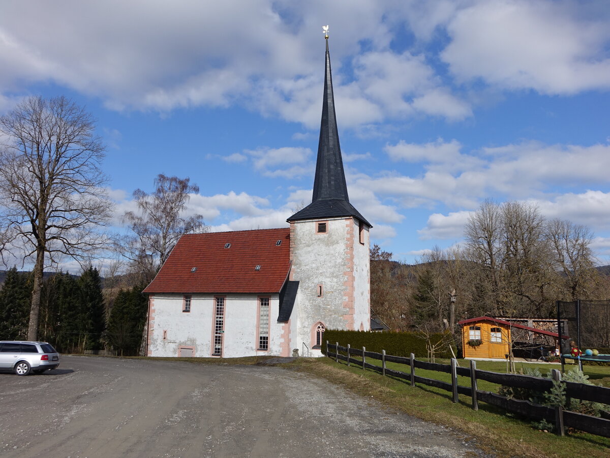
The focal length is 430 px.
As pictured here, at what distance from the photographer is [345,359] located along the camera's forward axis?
20906mm

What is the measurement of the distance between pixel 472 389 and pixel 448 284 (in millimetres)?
38569

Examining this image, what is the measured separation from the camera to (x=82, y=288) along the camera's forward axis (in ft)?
151

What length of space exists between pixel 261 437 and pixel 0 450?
4.13 meters

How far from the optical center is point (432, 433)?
8.00 meters

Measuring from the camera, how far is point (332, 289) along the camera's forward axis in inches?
1097

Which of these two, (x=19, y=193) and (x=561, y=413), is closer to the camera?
(x=561, y=413)

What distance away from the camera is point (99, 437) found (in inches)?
297

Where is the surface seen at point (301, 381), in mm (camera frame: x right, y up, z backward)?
(-120, -5538, -15578)

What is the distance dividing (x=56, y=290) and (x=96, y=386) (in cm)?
3870

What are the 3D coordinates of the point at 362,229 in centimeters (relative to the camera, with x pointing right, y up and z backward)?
(406, -5, -3044)

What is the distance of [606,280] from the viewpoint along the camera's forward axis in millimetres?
39406

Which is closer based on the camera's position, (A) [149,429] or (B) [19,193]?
(A) [149,429]

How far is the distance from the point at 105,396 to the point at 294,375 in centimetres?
765

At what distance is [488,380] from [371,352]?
25.7 ft

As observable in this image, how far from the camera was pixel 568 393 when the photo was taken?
734 centimetres

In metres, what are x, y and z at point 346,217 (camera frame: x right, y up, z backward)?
(2.72, 0.75, -28.12)

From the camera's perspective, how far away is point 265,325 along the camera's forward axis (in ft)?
91.5

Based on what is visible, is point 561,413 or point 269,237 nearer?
point 561,413

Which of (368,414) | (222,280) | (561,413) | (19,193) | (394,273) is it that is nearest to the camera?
(561,413)

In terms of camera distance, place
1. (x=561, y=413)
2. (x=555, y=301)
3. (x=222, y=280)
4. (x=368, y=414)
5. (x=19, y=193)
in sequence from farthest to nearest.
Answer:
(x=555, y=301)
(x=222, y=280)
(x=19, y=193)
(x=368, y=414)
(x=561, y=413)

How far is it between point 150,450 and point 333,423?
3636 mm

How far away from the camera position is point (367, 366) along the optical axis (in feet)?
58.5
